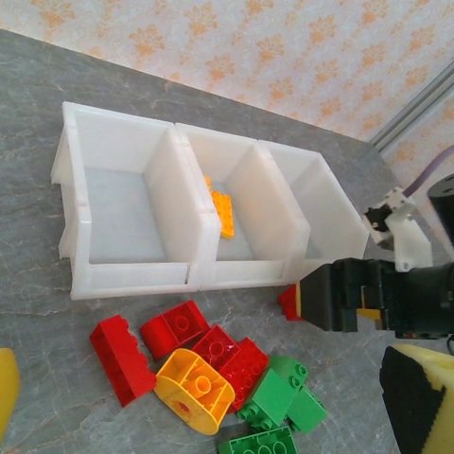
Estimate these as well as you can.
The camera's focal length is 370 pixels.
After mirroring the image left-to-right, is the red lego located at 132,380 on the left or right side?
right

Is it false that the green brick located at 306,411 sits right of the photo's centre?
no

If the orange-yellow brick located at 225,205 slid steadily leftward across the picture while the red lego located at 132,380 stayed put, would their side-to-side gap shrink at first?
yes

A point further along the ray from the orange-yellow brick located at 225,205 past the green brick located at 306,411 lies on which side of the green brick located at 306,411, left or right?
right

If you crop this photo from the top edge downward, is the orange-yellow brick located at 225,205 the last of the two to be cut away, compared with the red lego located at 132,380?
no

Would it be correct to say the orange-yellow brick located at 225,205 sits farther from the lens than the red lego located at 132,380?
yes

